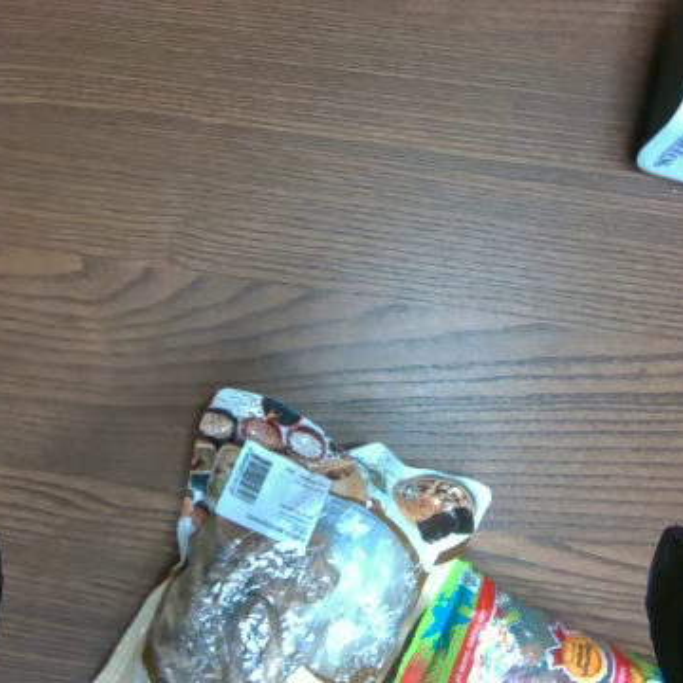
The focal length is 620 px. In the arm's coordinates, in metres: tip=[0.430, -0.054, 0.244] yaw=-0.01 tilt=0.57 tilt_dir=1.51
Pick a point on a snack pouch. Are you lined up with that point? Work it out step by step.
Snack pouch: pixel (327, 530)
Going straight down, the gripper lands at: (301, 457)
Offset right in the picture ≈ 0.012 m
Offset up in the picture ≈ -0.035 m
Picture right, in the arm's axes = (cos(yaw), sin(yaw)) = (cos(-0.01), sin(-0.01)) = (1.000, -0.010)
Picture up, in the arm's axes = (-sin(yaw), cos(yaw)) = (0.010, 1.000)
Move = offset right * picture right + offset up * picture up = 0.012 * (1.000, -0.010) + (-0.035) * (0.010, 1.000) = (0.012, -0.035) m
Target = tip + move = (0.430, -0.054) + (0.012, -0.035) = (0.442, -0.089) m
Distance to move = sqrt(0.012^2 + (-0.035)^2) = 0.037 m
Lined up (within 0.02 m)? 0.037 >= 0.02, so no
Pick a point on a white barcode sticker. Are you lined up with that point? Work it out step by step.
White barcode sticker: pixel (272, 499)
Going straight down, the gripper lands at: (301, 457)
Offset right in the picture ≈ -0.015 m
Offset up in the picture ≈ -0.020 m
Picture right, in the arm's axes = (cos(yaw), sin(yaw)) = (cos(-0.01), sin(-0.01)) = (1.000, -0.010)
Picture up, in the arm's axes = (-sin(yaw), cos(yaw)) = (0.010, 1.000)
Move = offset right * picture right + offset up * picture up = -0.015 * (1.000, -0.010) + (-0.020) * (0.010, 1.000) = (-0.015, -0.020) m
Target = tip + move = (0.430, -0.054) + (-0.015, -0.020) = (0.415, -0.074) m
Distance to move = sqrt((-0.015)^2 + (-0.020)^2) = 0.025 m
Lined up (within 0.02 m)? 0.025 >= 0.02, so no
